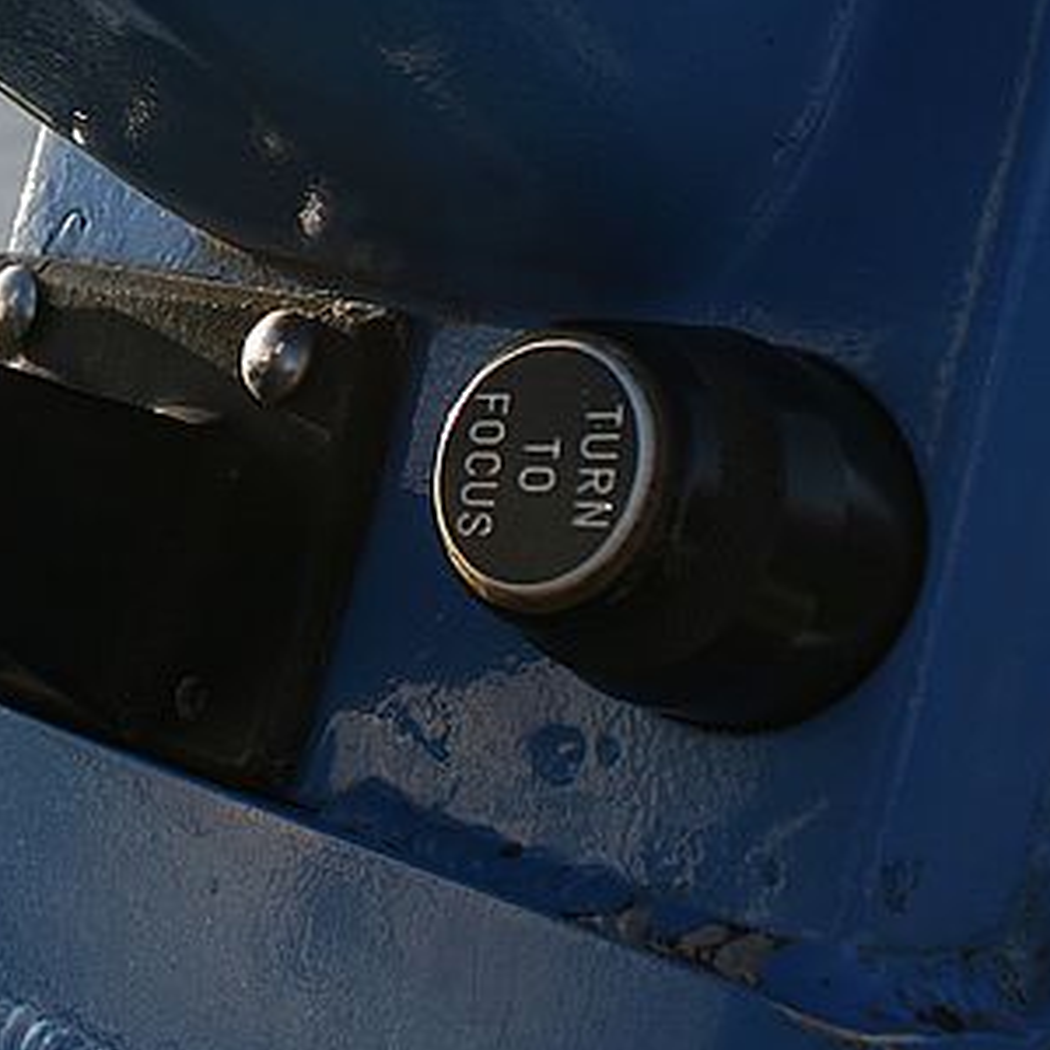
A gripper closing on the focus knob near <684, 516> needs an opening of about 5.4 cm.
